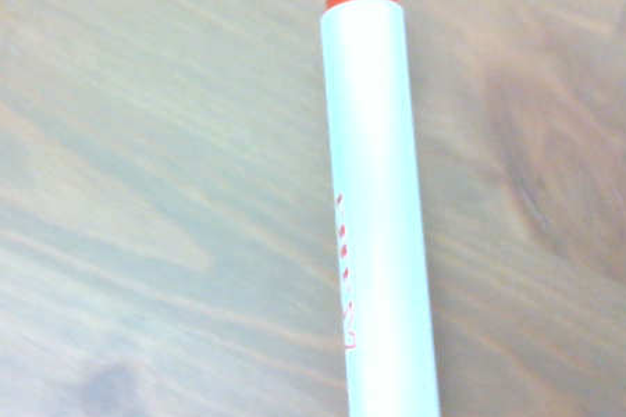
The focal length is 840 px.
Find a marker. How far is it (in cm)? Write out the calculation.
Location: (379, 248)
Endpoints: (337, 250), (423, 243)
Size in pixels = sqrt((423 - 337)^2 + (250 - 243)^2) = 86 px
Actual size ≈ 1.6 cm
Distance = focal length * actual size / size in pixels = 840 * 1.6 / 86 = 15.6 cm
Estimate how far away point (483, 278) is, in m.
0.172
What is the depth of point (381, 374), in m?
0.156
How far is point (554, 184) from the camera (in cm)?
17.5
